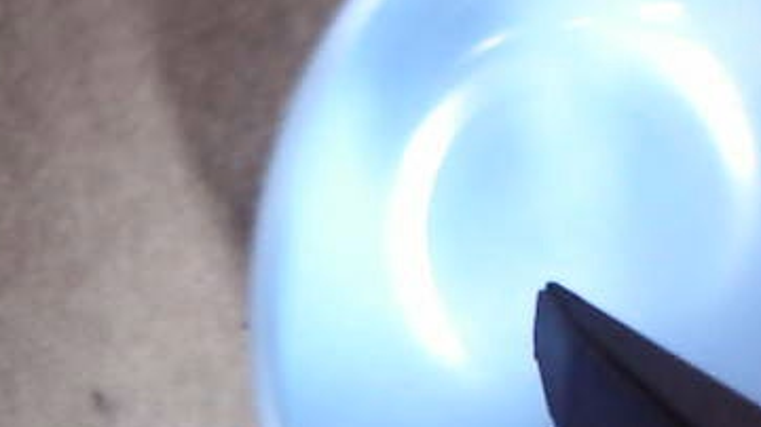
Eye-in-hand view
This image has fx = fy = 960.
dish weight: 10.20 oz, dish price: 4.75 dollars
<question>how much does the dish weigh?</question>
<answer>the dish weighs 10.20 oz.</answer>
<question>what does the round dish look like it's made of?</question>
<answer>it looks like smooth, glossy plastic or ceramic.</answer>
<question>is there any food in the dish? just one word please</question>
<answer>no</answer>
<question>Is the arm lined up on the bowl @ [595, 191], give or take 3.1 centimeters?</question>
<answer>No</answer>
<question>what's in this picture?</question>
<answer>a shiny, pale blue round dish sits on a brownish surface, with a dark pointed gripper tip in front of it.</answer>
